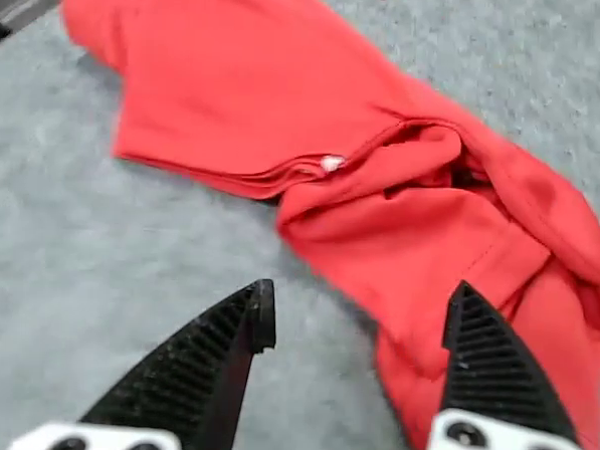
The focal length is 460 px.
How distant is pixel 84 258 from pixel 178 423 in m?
0.15

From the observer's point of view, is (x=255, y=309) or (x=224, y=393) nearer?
(x=224, y=393)

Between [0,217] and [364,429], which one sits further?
[0,217]

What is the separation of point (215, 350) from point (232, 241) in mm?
112

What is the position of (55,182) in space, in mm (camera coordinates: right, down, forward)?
(-120, -21, 224)

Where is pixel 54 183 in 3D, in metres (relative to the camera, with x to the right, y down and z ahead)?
(-0.121, -0.021, 0.223)

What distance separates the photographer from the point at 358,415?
183 mm

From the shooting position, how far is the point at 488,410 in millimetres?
74

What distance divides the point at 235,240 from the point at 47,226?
0.295 feet

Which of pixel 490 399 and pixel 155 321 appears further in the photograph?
pixel 155 321

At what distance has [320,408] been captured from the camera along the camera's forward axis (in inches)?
7.24

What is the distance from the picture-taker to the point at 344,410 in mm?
184

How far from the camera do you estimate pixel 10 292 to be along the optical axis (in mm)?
203

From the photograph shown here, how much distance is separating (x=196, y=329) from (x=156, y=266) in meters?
0.11

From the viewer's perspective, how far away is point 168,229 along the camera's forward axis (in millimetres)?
213

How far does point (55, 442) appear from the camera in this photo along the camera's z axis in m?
0.07

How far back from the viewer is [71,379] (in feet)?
0.62

